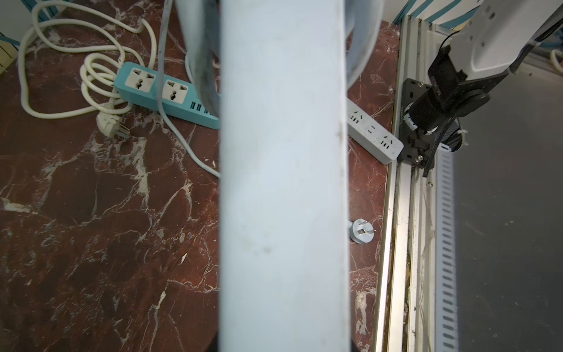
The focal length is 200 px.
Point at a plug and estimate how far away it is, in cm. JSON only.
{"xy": [110, 125], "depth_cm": 30.5}
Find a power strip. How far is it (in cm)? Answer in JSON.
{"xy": [378, 141], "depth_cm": 36.8}
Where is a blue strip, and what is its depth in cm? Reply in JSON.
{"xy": [452, 23], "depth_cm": 53.2}
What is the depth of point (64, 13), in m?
0.392
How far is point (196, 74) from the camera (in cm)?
7.1
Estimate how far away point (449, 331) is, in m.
0.306
